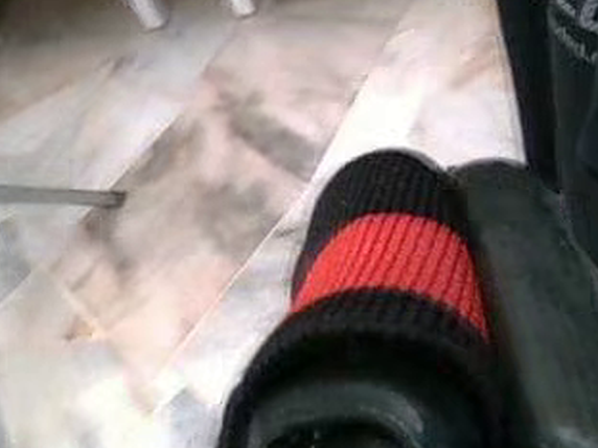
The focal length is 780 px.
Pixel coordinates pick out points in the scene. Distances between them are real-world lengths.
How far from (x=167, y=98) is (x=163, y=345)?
494 millimetres

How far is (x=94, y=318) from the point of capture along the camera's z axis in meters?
1.09

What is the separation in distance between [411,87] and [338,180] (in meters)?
1.12

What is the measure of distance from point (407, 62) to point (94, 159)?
54.5 centimetres

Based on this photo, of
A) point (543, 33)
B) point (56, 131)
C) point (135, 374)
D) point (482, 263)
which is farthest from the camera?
point (56, 131)

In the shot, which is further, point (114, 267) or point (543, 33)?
point (114, 267)

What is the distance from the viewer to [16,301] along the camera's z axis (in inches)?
45.44

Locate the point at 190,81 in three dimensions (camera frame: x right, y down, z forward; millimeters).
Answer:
(-191, -252, 1351)

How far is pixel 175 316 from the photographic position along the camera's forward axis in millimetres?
1045

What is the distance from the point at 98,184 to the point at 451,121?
1.881 ft

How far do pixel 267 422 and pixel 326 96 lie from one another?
1.17 m

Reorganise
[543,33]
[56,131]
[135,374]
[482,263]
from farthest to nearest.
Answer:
[56,131]
[135,374]
[543,33]
[482,263]

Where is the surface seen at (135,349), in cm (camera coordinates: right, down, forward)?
(-21.4, 16.3, 103.3)

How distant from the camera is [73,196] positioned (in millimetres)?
1114

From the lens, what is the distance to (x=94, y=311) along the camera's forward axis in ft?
3.60

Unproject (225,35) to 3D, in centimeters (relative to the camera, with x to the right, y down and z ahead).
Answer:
(-13.6, -34.9, 140.5)

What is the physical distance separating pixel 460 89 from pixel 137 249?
53.7 cm

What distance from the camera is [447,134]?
3.590 ft

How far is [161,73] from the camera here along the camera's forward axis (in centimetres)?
139.3

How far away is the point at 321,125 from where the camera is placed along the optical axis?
3.884ft

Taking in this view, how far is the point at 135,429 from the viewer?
3.149 feet

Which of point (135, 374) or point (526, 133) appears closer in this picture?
point (526, 133)
